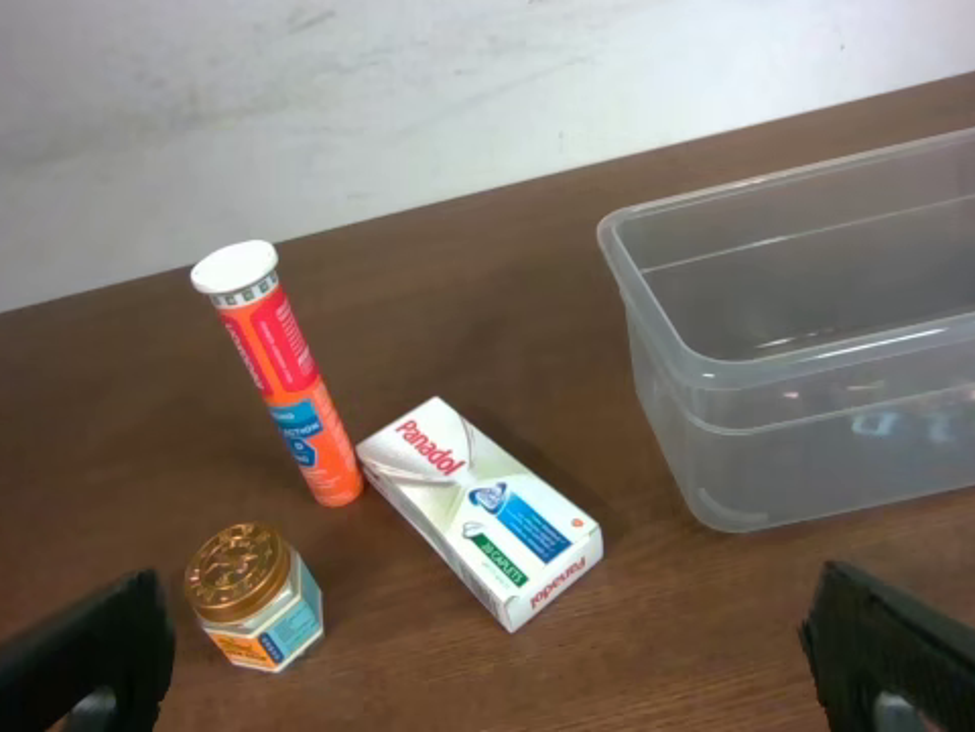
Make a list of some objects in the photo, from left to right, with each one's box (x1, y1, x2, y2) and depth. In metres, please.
- small jar with gold lid: [185, 523, 323, 673], 0.242 m
- orange tube with white cap: [191, 240, 362, 506], 0.253 m
- white Panadol box: [358, 396, 603, 630], 0.267 m

